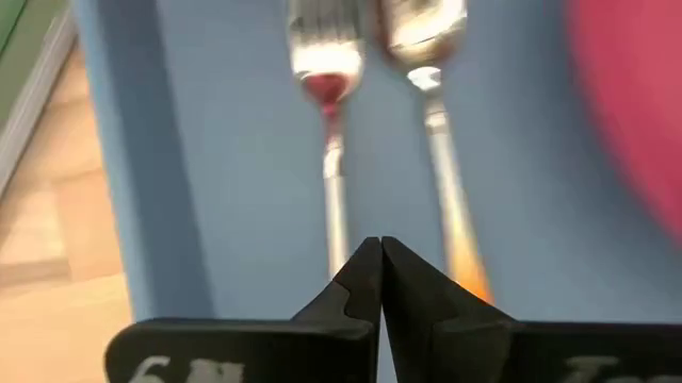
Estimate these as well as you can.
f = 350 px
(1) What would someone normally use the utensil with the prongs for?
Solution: It is used for spearing food and lifting it to the mouth.
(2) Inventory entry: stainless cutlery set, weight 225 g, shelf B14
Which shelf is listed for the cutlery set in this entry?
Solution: B14
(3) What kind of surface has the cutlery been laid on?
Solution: A blue-grey tray-like surface
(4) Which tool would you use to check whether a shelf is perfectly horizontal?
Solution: A spirit level
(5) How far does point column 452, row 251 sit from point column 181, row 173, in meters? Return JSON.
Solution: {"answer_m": 0.122}
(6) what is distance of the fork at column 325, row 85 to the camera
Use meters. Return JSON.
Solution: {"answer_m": 0.149}
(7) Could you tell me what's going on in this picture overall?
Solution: A fork and a spoon lie side by side on a blue-grey surface with a raised edge, and part of a rounded pinkish-red object shows at the right. Dark gripper fingers reach in from the bottom, and a wood-toned surface is visible at the left.
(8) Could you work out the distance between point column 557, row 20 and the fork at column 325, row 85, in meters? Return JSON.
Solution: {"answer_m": 0.100}
